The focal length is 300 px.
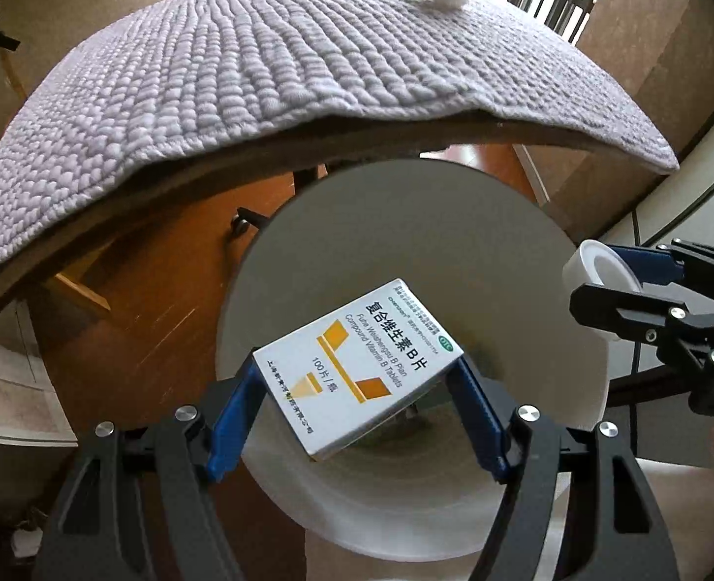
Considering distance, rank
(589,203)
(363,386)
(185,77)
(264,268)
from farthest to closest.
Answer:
(589,203) → (264,268) → (185,77) → (363,386)

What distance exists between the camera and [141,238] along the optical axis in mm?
935

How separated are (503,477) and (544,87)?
0.22 m

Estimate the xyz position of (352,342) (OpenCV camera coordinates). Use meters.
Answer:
(-0.001, 0.016, 0.092)

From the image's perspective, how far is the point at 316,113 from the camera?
9.6cm

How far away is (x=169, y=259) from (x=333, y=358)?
3.514 feet

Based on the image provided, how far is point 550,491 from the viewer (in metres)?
0.04

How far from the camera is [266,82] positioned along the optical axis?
0.10 metres

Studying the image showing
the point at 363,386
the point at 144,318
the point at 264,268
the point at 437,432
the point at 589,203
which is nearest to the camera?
the point at 363,386

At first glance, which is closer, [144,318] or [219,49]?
[219,49]

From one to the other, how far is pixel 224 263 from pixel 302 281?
2.801ft

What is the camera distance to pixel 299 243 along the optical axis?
190 millimetres

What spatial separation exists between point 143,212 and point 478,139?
0.493 ft

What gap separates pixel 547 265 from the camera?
206 millimetres

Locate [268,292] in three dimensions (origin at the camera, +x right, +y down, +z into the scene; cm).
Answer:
(-5.5, 0.1, 18.3)

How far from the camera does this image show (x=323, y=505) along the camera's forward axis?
13.9 centimetres

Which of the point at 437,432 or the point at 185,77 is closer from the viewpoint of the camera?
the point at 185,77

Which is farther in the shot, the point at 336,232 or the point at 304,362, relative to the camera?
the point at 336,232

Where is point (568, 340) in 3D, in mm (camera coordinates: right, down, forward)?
(175, 43, 204)

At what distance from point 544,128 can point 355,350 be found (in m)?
0.15

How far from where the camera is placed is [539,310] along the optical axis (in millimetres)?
219

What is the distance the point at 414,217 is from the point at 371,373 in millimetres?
147

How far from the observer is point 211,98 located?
0.10m
